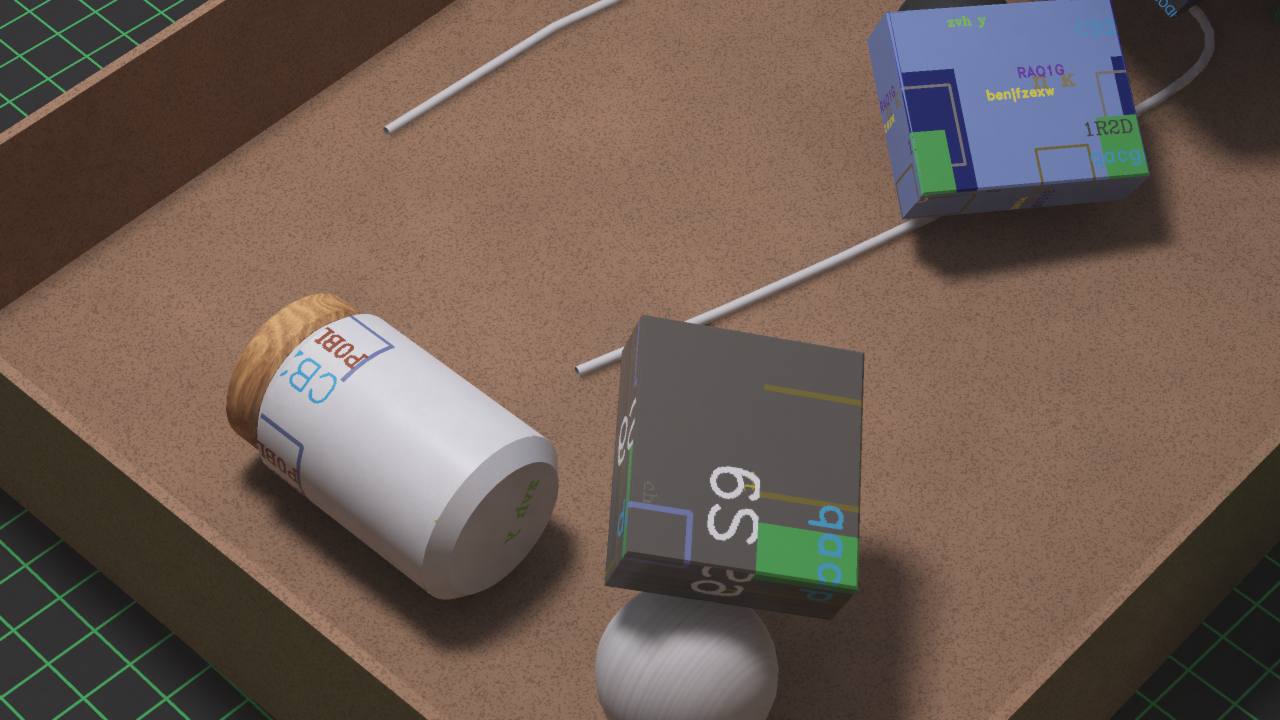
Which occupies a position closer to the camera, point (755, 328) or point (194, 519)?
point (194, 519)

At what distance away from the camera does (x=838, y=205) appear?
1001 millimetres

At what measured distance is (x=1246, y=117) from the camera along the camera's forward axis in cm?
103.6

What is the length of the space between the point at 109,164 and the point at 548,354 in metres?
0.174

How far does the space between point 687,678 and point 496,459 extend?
3.80 inches

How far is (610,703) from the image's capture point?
0.813m

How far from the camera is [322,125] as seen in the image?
1.026 meters

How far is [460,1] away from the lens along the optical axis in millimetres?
1075

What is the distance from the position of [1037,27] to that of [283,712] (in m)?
0.370

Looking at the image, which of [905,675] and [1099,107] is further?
[1099,107]

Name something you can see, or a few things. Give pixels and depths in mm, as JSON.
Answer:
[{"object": "box", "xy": [1006, 107], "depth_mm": 960}]

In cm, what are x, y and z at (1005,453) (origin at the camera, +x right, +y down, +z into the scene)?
(12.6, 3.2, 92.3)

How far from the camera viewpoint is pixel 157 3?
1076 millimetres

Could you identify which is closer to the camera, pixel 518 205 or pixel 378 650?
pixel 378 650

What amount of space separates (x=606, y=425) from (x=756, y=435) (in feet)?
0.419

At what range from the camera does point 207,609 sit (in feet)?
2.745

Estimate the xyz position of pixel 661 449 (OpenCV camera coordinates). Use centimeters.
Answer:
(0.6, 2.7, 80.0)

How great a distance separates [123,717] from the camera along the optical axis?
33.46 inches
